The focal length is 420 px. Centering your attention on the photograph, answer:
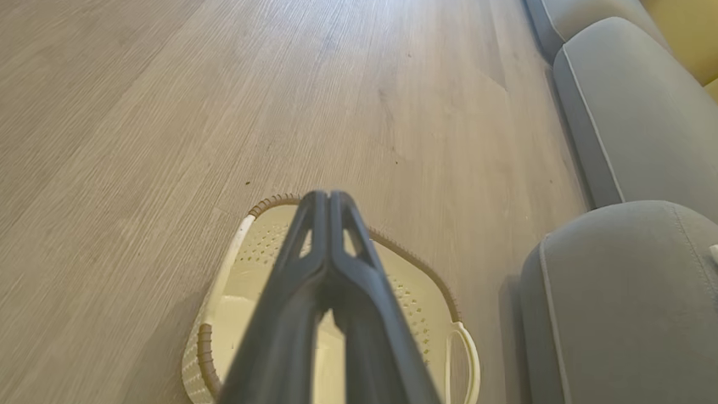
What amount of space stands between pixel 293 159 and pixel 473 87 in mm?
786

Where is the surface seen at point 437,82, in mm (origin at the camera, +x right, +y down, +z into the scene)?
(220, -339, 1155)

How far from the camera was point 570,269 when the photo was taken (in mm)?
723

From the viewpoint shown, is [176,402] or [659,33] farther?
[659,33]

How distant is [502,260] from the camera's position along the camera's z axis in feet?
3.015

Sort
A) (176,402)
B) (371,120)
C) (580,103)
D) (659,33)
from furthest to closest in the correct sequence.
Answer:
(659,33)
(580,103)
(371,120)
(176,402)

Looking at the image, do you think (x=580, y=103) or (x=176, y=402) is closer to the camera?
(x=176, y=402)

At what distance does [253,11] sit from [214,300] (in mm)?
691

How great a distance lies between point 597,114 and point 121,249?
1.453 meters

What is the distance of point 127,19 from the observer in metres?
0.645

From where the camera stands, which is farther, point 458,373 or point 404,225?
point 404,225

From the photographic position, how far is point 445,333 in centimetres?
53.5

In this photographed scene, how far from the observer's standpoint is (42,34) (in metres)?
0.548

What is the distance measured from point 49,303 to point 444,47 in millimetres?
1221

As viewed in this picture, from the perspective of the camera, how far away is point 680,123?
1151 millimetres

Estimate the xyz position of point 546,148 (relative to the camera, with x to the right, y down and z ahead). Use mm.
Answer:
(606, -177, 1362)

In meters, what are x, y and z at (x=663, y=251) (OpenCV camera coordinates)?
(0.438, 0.071, 0.621)

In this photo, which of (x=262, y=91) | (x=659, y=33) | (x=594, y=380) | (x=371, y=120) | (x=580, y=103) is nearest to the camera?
(x=594, y=380)

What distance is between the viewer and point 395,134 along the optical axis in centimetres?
91.9

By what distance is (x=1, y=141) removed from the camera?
0.462 meters

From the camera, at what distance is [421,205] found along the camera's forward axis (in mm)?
851

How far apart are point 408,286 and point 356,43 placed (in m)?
0.685

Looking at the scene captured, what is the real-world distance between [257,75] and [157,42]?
0.182 meters
